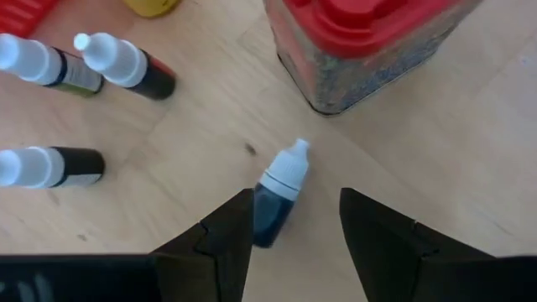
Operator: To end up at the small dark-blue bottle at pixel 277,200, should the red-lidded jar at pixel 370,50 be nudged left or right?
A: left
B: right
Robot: A
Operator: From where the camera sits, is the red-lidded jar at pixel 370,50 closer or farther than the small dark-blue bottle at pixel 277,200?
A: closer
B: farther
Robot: A
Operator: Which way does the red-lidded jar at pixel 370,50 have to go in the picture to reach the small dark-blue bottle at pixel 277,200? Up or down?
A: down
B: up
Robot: A
